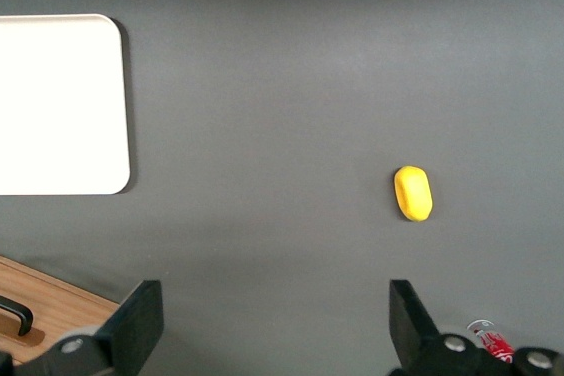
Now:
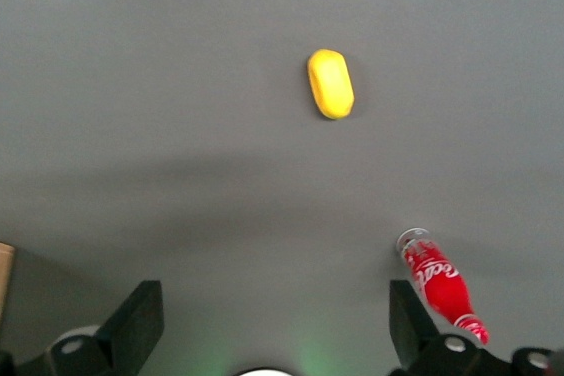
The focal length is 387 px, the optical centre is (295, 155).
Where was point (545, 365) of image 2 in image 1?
on the gripper
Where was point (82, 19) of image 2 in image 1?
[225, 135]
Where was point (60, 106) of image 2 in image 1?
[197, 199]
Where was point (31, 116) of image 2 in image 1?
[174, 205]
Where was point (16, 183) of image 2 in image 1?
[153, 257]
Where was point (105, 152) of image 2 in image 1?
[226, 237]
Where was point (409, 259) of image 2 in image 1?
hidden
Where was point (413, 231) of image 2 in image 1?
[480, 322]
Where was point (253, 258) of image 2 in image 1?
[337, 336]
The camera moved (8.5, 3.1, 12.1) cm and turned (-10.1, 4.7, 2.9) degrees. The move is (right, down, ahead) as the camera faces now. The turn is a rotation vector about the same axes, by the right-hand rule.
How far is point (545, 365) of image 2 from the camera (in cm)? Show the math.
Match in image 1: it moves with the camera, so can't triangulate
Depth ≈ 8.7 cm
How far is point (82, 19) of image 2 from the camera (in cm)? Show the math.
Match in image 1: (225, 135)
Lens distortion: small
Corrected for the turn = (225, 135) rotated by (10.1, -4.7, -2.9) degrees = (187, 69)
Parallax in x = 187 - 82 = 105 px
Pixels from centre = 187 - 295 = -108 px
Depth = (focal length · move right - pixels from centre · move ahead) / parallax = (387 · 8.5 - (-108) · 12.1) / 105 = (3289.5 - (-1306.8)) / 105 = 4596.3 / 105 = 43.8 cm
